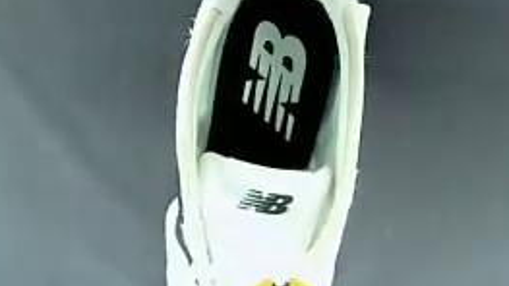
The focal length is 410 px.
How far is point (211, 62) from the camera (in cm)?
17.8
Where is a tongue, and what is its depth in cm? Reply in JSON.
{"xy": [262, 211], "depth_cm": 17.0}
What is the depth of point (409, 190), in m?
0.26
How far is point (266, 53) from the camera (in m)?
0.21
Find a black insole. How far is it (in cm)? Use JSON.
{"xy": [279, 49], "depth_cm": 20.6}
